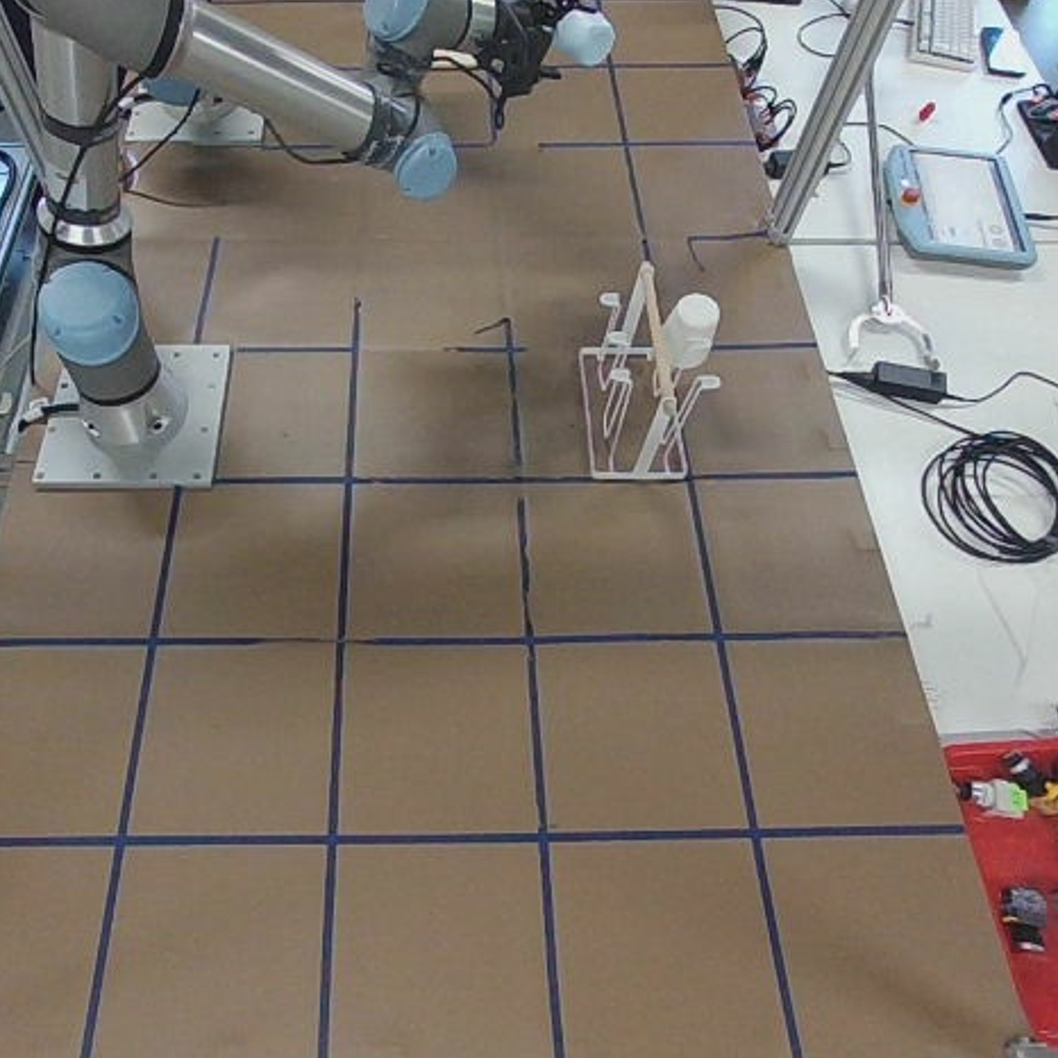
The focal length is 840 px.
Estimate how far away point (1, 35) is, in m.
1.104
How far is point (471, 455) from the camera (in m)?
1.204
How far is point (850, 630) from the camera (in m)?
1.062
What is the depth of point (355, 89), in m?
0.901
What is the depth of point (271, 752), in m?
0.996
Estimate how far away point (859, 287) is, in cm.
145.8
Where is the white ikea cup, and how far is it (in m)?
(691, 330), 1.120 m
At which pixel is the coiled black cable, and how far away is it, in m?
(1002, 496), 1.242 m
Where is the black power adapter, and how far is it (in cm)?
(900, 380), 133.4 cm
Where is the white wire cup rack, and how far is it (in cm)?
(636, 407), 123.7 cm
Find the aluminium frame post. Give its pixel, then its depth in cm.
(866, 37), 110.2 cm
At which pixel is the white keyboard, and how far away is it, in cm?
(950, 37), 176.6 cm
